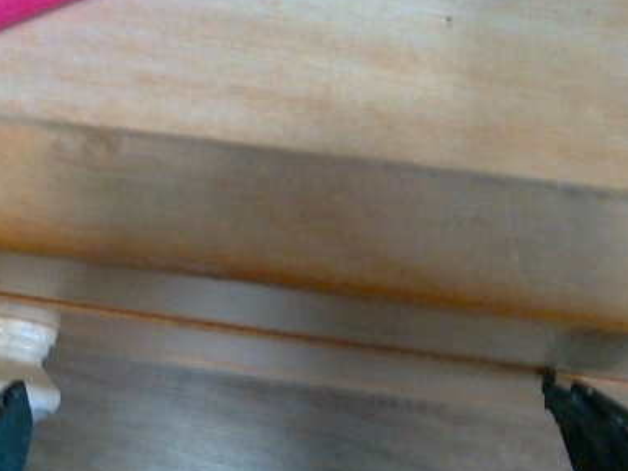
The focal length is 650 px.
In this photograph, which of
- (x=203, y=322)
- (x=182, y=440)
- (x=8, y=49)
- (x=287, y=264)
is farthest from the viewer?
(x=182, y=440)

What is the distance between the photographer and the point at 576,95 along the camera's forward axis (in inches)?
7.38

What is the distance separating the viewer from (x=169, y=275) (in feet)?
0.234

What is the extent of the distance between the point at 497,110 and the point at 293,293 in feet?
0.426

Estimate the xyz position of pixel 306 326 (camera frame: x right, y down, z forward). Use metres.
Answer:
(-0.001, 0.013, 0.090)

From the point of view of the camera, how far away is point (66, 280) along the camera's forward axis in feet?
0.267

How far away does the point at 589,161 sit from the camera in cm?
18.2

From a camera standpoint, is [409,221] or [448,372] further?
[448,372]

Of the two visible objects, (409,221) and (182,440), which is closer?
(409,221)

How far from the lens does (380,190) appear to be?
0.072 meters

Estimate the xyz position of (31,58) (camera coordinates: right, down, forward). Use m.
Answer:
(-0.077, -0.049, 0.171)

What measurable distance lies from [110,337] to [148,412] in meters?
0.319

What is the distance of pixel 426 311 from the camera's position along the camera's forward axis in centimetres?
7.4

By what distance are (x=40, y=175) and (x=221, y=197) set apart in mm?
20

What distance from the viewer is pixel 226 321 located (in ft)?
0.312

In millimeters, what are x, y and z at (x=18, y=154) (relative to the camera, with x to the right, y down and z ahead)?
(-33, -9, 69)

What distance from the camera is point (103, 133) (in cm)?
7.0

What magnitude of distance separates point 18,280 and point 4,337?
3.0 cm

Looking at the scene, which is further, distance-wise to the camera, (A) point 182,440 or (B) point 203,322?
(A) point 182,440

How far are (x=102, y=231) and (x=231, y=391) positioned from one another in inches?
14.98

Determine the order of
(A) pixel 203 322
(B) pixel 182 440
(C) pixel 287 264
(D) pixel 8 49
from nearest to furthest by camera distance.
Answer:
(C) pixel 287 264 → (A) pixel 203 322 → (D) pixel 8 49 → (B) pixel 182 440

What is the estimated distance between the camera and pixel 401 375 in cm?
13.4

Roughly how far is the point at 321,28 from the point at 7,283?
124 millimetres
